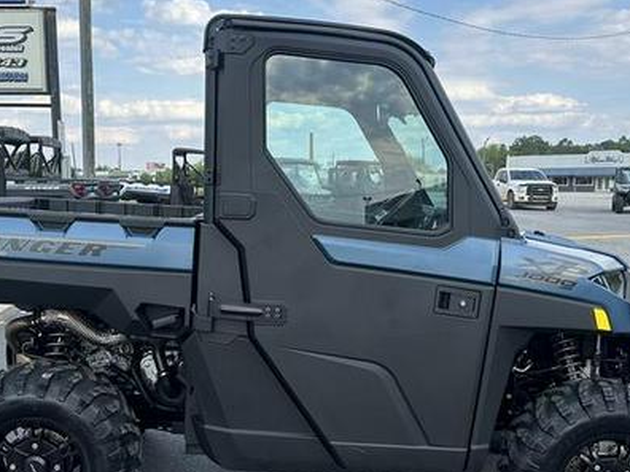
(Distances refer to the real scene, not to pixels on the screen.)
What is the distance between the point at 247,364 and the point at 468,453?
957 mm

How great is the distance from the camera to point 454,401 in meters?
3.06

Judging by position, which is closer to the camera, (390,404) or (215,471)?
(390,404)

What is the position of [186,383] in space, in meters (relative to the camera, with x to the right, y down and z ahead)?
(-0.55, 0.64, 3.27)

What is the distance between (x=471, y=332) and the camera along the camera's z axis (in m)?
3.03

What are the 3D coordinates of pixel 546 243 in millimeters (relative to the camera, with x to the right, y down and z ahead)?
(1023, 35, 3437)

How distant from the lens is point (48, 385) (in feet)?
10.2

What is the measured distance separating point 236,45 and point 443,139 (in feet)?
2.92

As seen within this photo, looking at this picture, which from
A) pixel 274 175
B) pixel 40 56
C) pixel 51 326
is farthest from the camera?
pixel 40 56

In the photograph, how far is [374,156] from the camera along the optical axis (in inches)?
121

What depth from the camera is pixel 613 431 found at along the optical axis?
3089 mm

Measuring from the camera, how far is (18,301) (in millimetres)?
3225

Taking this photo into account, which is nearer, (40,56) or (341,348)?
(341,348)

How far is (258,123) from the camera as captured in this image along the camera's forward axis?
2988 mm

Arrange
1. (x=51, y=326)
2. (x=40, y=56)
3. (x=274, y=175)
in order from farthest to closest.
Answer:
(x=40, y=56), (x=51, y=326), (x=274, y=175)

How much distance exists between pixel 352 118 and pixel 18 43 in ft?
59.3

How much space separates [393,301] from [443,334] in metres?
0.24

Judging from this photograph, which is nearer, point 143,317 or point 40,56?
point 143,317

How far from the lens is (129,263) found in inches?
122

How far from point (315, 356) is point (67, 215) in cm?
121

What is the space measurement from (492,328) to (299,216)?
872 millimetres

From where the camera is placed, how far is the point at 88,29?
652 inches

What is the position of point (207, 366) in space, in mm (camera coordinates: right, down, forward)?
(-435, 528, 3070)
